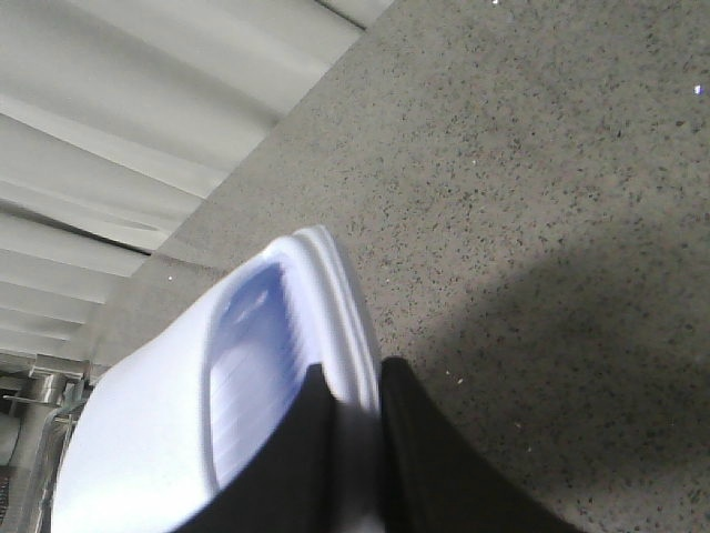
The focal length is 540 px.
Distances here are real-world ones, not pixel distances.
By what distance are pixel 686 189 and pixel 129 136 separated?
604mm

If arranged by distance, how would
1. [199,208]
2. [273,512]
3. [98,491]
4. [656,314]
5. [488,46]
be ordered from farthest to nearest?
[199,208]
[488,46]
[656,314]
[98,491]
[273,512]

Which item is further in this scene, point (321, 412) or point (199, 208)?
point (199, 208)

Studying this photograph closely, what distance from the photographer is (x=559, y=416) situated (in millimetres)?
248

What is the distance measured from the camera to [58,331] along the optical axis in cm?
131.2

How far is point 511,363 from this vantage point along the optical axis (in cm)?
27.7

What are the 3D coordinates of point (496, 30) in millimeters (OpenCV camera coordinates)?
(94, -153, 372)

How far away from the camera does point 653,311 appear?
0.23 metres

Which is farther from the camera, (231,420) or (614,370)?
(614,370)

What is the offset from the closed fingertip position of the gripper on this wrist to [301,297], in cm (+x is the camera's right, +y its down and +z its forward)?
(-1.4, -2.2, 1.1)

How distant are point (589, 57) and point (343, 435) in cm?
28.3

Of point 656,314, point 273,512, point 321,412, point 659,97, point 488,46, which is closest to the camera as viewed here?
point 273,512

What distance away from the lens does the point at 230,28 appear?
0.54 meters

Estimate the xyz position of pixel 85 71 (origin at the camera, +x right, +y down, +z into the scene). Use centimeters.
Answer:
(-29.0, -19.5, 58.3)

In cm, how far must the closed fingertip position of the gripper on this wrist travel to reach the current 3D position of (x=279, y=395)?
5.0

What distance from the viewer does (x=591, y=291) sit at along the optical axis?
255 mm

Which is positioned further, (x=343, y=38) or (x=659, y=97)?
(x=343, y=38)

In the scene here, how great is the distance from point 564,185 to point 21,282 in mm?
1092

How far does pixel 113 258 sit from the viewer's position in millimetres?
984

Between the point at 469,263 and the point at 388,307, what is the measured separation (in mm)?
74

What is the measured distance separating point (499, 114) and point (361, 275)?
0.501 feet

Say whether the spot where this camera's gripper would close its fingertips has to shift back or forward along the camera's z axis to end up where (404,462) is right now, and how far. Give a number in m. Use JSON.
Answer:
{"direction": "back", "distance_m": 0.041}

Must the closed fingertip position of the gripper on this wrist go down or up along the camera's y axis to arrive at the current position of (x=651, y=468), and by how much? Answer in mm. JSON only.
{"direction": "down", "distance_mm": 51}

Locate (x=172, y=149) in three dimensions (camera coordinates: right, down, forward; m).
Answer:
(-0.233, -0.132, 0.682)

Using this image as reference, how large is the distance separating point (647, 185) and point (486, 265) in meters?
0.09

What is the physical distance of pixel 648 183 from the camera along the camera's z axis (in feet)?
0.82

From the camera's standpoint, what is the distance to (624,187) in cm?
25.9
